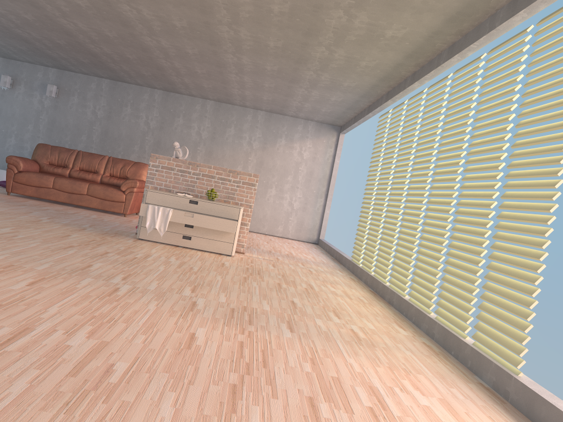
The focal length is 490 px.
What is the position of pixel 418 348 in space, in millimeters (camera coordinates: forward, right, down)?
(3276, 922, 925)

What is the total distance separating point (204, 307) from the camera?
3268mm

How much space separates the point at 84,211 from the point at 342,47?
4996mm

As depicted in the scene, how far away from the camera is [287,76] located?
6689 millimetres

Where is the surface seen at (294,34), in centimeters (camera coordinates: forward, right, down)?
(494, 14, -179)

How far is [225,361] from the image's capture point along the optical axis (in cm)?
234

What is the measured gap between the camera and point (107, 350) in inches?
86.0

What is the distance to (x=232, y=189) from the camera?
20.7 ft

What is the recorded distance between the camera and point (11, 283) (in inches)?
116

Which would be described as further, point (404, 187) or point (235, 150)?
point (235, 150)

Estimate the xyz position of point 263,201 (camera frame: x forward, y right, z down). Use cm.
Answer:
(999, -37, -19)

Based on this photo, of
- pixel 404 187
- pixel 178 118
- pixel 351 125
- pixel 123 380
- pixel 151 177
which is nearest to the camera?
pixel 123 380

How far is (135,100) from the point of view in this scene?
9765 millimetres

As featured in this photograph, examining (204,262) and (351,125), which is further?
(351,125)

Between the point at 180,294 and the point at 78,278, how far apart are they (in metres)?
0.71

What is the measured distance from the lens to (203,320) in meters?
2.96

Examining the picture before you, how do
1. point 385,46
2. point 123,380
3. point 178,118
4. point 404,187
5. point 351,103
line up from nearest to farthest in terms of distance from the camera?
point 123,380
point 385,46
point 404,187
point 351,103
point 178,118

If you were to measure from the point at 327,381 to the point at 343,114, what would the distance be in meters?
6.80

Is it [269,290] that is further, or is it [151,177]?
[151,177]

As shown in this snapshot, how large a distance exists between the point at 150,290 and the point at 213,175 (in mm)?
3010

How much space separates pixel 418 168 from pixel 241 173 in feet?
7.88

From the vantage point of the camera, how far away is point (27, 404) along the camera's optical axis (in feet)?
5.24

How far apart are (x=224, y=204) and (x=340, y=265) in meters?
2.27
